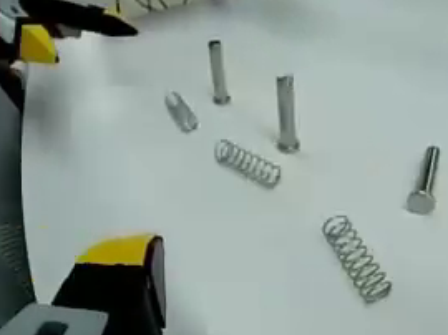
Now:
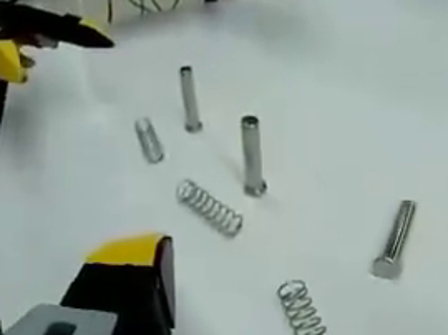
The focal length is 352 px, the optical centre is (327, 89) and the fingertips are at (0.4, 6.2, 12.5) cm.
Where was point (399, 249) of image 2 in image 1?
[430, 186]
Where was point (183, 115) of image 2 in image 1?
[211, 89]
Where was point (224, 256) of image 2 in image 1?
[265, 205]
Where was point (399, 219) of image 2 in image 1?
[427, 162]
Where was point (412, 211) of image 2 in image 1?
[436, 155]
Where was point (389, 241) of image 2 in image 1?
[420, 179]
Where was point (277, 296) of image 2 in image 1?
[322, 233]
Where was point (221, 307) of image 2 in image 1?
[264, 253]
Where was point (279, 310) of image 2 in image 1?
[324, 246]
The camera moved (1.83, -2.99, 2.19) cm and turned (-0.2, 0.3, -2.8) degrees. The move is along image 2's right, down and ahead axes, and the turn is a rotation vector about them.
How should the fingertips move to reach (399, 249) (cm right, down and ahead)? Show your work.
Match in image 1: (430, 186)
Lens distortion: too large to triangulate
Depth by eye ≈ 19.1 cm
Right of the camera ≈ 4.3 cm
Down from the camera ≈ 9.6 cm
From the fingertips = (right, down, depth) - fingertips = (4.3, 9.6, 19.1) - (0.4, 6.2, 12.5) = (3.9, 3.4, 6.6) cm
Would the fingertips close on that exact spot? no
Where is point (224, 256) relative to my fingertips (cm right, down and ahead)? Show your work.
Match in image 1: (265, 205)
Lens distortion: too large to triangulate
Depth by eye ≈ 18.6 cm
Right of the camera ≈ -6.1 cm
Down from the camera ≈ 9.9 cm
From the fingertips = (right, down, depth) - fingertips = (-6.1, 9.9, 18.6) - (0.4, 6.2, 12.5) = (-6.5, 3.7, 6.1) cm
Would the fingertips close on that exact spot? no
